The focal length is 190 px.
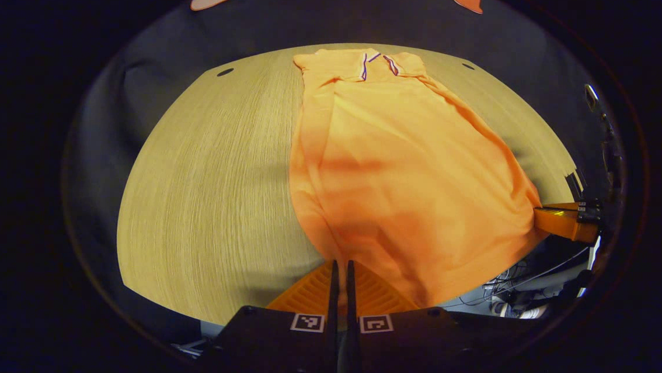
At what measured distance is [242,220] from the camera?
17.3cm

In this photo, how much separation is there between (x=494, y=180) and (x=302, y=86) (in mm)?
353

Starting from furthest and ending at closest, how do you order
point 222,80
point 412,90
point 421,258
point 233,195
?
point 222,80
point 412,90
point 233,195
point 421,258

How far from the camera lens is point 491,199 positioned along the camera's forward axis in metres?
0.156

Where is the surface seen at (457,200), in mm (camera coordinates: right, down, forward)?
(131, 17, 161)

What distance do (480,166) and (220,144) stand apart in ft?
1.171

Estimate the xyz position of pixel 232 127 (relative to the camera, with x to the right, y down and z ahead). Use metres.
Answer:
(-0.156, -0.105, 0.251)

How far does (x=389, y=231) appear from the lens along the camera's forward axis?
15.3 centimetres

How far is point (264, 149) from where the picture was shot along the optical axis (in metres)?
0.220

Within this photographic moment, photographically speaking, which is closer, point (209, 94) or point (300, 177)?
point (300, 177)

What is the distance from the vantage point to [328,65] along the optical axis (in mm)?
327

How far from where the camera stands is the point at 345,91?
26.7 cm

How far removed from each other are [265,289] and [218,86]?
0.513 m

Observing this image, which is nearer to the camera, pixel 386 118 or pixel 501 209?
pixel 501 209

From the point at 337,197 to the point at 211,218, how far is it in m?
0.143

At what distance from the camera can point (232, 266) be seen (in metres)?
0.149

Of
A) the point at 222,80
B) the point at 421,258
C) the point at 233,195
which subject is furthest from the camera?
the point at 222,80

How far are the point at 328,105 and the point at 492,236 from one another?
0.282 meters

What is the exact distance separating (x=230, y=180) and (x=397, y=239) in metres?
0.194

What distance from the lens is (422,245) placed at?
142 mm

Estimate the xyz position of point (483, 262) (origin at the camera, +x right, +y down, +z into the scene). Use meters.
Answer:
(0.152, 0.088, 0.125)

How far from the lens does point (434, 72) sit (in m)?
0.343

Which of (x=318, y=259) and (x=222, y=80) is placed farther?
(x=222, y=80)
